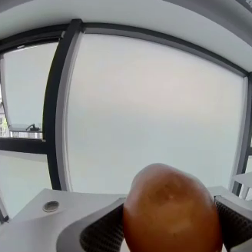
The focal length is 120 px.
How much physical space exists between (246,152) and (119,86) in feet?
4.29

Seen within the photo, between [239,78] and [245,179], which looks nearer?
[245,179]

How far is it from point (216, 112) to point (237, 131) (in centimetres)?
36.9

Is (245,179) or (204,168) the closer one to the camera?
(245,179)

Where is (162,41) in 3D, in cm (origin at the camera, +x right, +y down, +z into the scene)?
(21.5, -63.9, 75.4)

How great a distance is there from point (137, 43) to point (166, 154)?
2.833 feet

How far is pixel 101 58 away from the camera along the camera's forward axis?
80.7 cm

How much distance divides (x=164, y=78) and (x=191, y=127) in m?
0.43

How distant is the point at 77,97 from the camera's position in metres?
0.82

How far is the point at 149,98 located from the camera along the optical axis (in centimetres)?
80.8

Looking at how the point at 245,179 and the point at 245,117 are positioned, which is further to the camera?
the point at 245,117

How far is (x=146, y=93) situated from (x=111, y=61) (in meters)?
0.33

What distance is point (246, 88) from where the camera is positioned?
751 mm

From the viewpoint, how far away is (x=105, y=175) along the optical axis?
2.718 ft

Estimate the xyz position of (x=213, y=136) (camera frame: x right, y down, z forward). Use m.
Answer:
(0.740, 0.076, 0.806)

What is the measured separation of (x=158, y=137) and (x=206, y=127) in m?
0.43

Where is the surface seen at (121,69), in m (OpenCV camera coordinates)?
(-0.046, -0.386, 0.806)

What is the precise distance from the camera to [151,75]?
0.80m

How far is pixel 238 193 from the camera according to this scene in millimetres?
735

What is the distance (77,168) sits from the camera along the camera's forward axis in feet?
2.72

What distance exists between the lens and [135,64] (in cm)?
80.3
